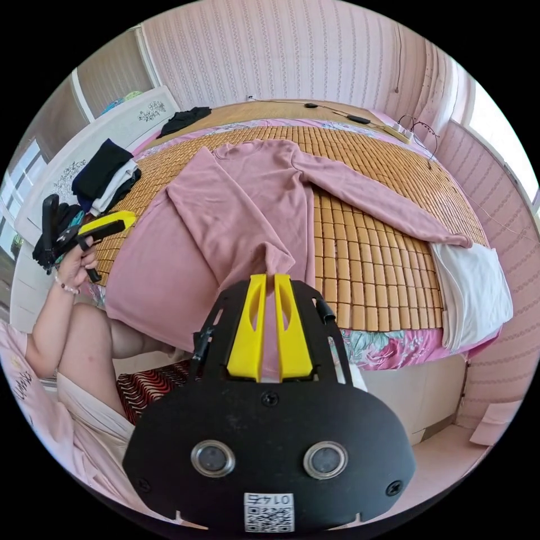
[INFO] depth to the surface at (163, 164) (centimeters): 48.5
[INFO] the surface at (350, 295) distance from viewpoint (centimeters): 22.4
[INFO] 3D distance between the surface at (151, 327) and the surface at (162, 253) (centimeters): 14.6
[INFO] estimated 3D distance, the surface at (350, 295) to the surface at (337, 198) (centimeters): 20.9
[INFO] the surface at (238, 228) distance from viewpoint (centimeters): 27.3
[INFO] nearest pick (the surface at (151, 327), the surface at (337, 198)): surface at (151, 327)
